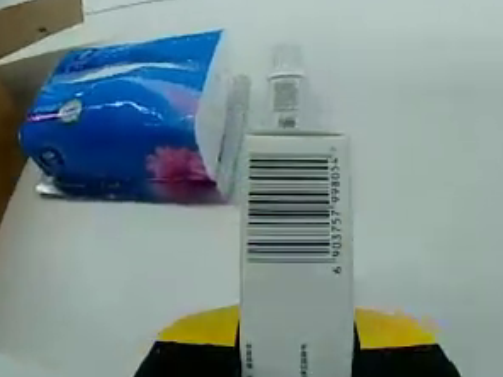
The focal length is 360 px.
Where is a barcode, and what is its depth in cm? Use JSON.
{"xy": [289, 202], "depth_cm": 8.7}
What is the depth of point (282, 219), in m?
0.09
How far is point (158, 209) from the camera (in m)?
0.21
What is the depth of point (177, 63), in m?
0.21
